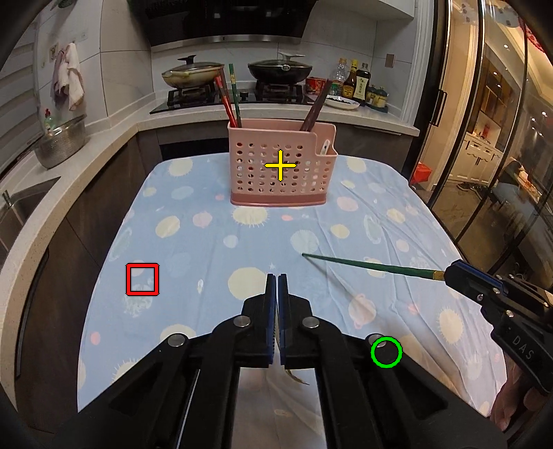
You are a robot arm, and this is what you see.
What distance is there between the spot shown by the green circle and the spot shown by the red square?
Roughly 30.7cm.
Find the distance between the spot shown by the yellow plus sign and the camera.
Depth: 34.0cm.
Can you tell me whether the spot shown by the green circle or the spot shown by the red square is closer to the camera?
the spot shown by the green circle
